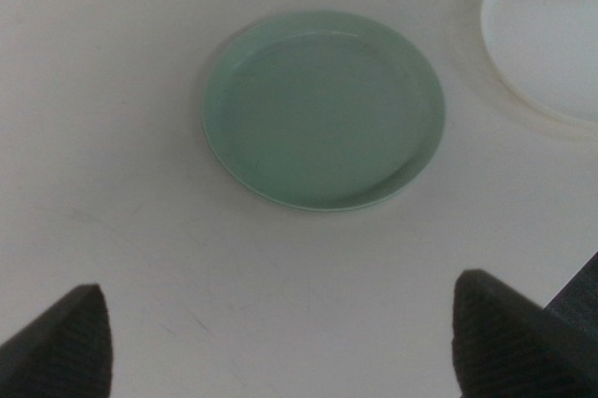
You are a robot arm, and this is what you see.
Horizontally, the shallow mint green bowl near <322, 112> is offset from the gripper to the right.
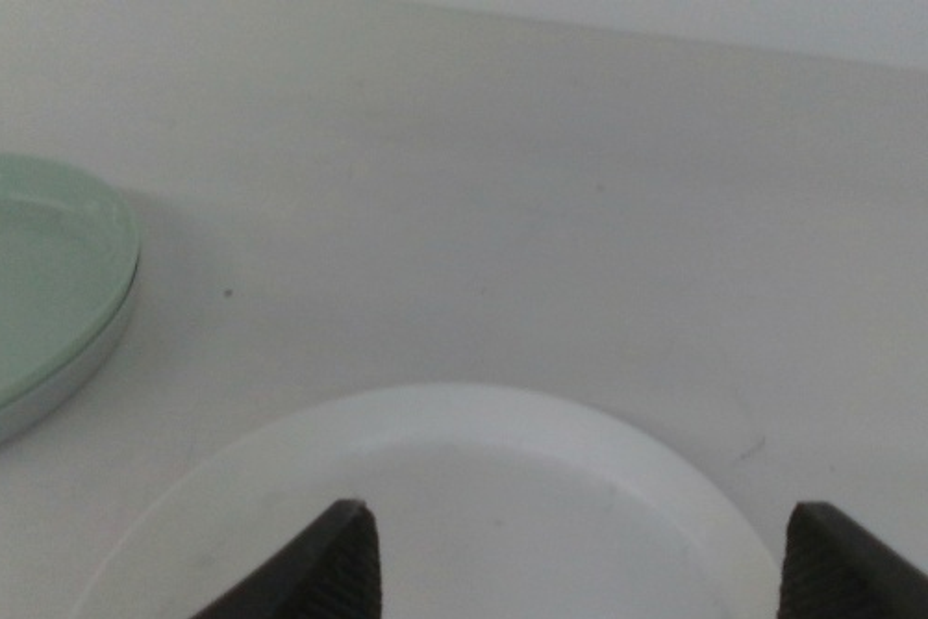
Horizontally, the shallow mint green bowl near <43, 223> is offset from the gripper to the left.
